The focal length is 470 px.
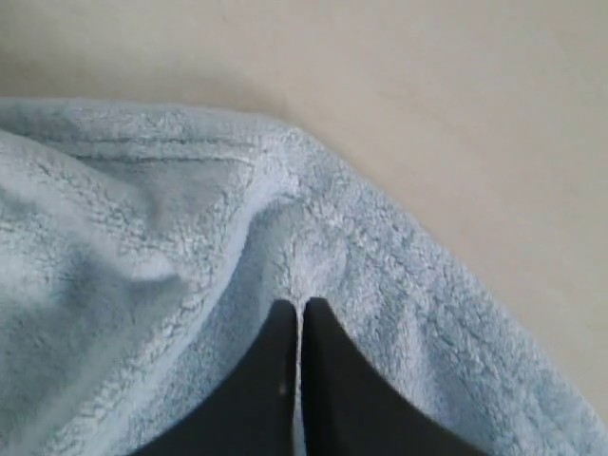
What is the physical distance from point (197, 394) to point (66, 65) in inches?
5.33

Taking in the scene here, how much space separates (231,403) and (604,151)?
180 millimetres

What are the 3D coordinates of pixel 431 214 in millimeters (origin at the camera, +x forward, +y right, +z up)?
(183, 51, -2)

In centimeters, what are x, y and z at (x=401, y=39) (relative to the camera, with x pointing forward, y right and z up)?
(18.8, 4.0, 6.7)

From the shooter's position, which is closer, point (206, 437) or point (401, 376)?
point (206, 437)

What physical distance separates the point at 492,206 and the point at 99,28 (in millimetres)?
170

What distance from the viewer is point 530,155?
0.608 feet

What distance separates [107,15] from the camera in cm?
18.8

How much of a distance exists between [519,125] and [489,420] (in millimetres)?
111

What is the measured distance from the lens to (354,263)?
6.82 inches

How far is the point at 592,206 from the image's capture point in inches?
7.25

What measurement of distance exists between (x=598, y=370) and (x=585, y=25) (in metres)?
0.136

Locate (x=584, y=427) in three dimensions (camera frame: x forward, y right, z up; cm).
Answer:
(17.0, 10.2, -7.9)

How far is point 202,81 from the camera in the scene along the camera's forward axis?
0.610ft

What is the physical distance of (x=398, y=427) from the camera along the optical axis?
0.218 ft

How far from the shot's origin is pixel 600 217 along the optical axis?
0.604 ft

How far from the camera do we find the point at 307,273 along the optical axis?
169 mm

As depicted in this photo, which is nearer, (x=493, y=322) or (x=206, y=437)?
(x=206, y=437)

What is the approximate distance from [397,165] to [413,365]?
75mm

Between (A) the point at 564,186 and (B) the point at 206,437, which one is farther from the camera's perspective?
(A) the point at 564,186

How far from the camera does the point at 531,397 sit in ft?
0.555
